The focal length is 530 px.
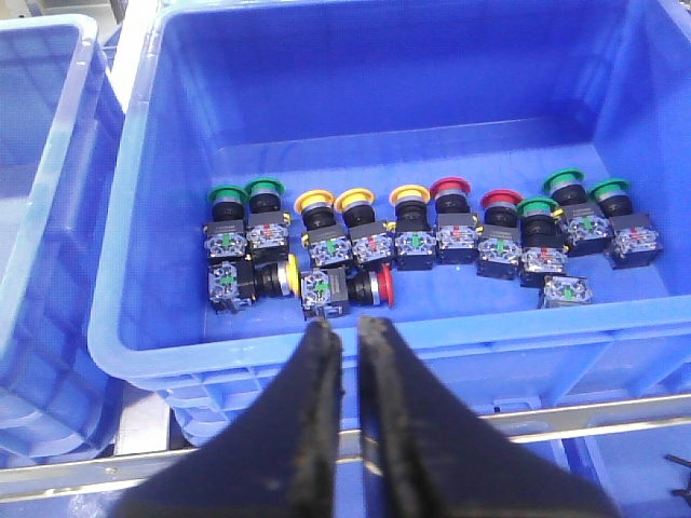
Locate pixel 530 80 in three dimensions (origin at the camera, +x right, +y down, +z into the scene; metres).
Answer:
(0.186, -0.156, 0.538)

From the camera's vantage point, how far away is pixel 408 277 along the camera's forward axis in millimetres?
472

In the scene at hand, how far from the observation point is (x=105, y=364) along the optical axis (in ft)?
0.87

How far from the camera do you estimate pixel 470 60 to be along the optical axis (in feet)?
1.67

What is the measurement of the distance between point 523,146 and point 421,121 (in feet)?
0.36

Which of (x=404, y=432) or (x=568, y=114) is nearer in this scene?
(x=404, y=432)

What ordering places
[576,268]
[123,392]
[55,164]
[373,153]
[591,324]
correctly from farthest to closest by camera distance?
[373,153] > [576,268] > [123,392] > [55,164] > [591,324]

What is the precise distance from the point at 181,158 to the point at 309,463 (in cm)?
41.0

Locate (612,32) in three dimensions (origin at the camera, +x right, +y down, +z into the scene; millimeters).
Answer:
(245, -186, 491)

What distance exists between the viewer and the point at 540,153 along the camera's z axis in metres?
0.55

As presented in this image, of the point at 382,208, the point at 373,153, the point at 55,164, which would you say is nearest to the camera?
the point at 55,164

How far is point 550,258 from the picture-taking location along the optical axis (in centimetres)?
44.5

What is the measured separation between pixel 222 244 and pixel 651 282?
14.62 inches

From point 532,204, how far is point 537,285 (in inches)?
2.94

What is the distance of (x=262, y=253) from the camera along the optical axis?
46.1cm

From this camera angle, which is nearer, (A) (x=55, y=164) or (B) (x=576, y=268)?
(A) (x=55, y=164)

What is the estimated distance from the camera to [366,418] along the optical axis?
0.10 metres

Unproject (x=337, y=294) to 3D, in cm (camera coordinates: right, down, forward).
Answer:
(-0.7, 4.8, 43.0)

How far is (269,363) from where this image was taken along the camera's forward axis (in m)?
0.27

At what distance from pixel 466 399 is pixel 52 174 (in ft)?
1.05

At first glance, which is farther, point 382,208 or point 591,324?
point 382,208

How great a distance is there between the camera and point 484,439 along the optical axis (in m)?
0.07

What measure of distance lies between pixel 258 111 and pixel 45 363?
30.5 cm
